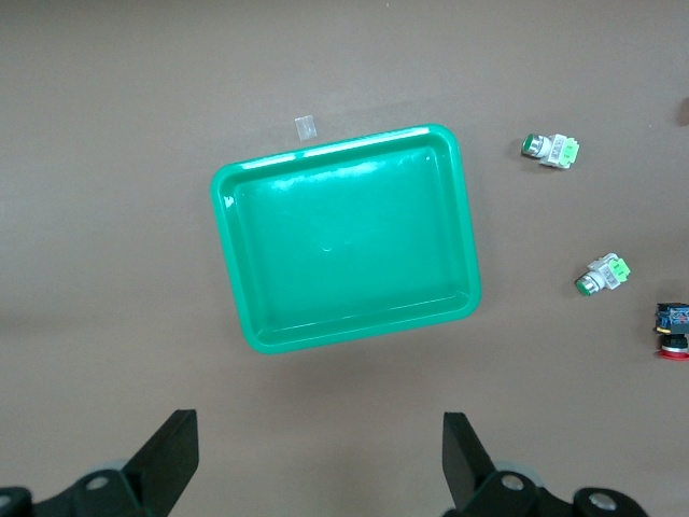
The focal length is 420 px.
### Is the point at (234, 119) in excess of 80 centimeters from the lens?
no

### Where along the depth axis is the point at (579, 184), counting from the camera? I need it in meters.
Measured from the camera, the point at (579, 184) is 0.578 meters away.

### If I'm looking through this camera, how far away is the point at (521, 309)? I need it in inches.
Along the camera's viewing axis, the point at (521, 309) is 23.9 inches out.

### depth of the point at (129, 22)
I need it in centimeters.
Seen from the camera, the point at (129, 22) lies at a depth of 54.8 centimeters.

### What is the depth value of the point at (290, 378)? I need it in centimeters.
The point at (290, 378) has a depth from the camera of 63.0 centimeters.

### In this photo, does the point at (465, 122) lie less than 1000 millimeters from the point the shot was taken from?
yes

